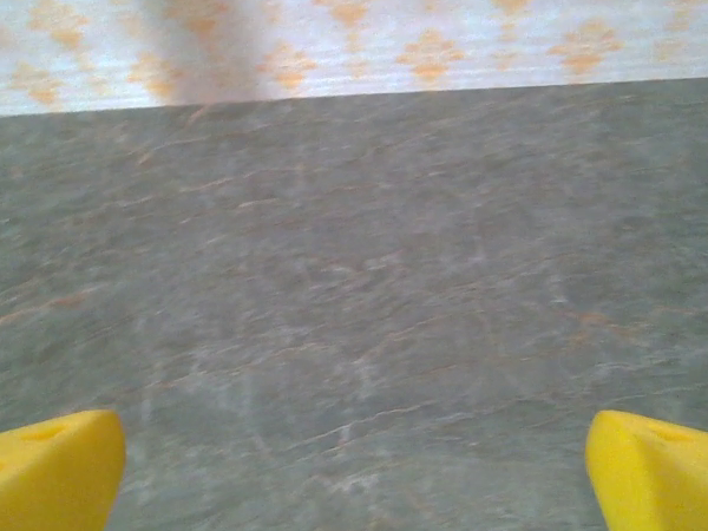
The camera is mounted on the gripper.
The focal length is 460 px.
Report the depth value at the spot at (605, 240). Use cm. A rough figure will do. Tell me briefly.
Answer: Depth: 34 centimeters.
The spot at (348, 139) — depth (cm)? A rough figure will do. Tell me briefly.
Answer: 44 centimeters.
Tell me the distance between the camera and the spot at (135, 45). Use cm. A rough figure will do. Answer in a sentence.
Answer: Its depth is about 46 centimeters.
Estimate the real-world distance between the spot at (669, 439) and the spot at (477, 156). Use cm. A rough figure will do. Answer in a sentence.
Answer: My estimate is 36 centimeters.
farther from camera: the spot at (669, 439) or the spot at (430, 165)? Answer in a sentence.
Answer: My answer is the spot at (430, 165).
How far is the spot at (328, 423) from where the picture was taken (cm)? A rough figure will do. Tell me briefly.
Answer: Estimated at 29 centimeters.
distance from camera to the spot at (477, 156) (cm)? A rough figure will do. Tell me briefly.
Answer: Maybe 41 centimeters.
